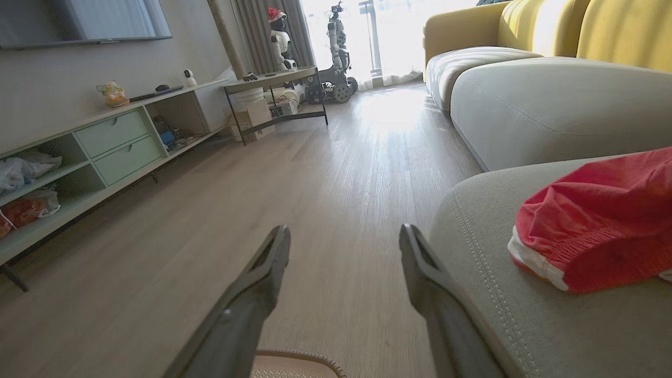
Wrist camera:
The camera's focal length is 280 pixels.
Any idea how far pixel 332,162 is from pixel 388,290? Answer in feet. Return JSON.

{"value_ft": 3.1}

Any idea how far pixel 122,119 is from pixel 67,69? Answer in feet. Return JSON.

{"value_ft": 1.6}

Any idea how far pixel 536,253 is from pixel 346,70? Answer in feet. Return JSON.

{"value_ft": 10.4}

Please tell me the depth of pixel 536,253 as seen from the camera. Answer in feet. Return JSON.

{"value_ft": 0.8}

